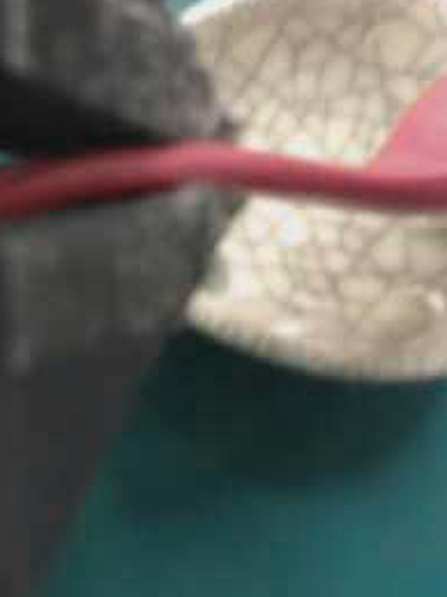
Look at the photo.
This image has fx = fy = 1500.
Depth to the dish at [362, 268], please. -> approximately 23.3cm
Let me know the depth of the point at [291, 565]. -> approximately 23.3cm
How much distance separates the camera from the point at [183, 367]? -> approximately 22.7cm
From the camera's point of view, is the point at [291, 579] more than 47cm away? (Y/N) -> N
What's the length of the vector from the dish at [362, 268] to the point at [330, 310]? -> approximately 1.4cm
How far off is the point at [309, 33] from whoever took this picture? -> approximately 22.3cm
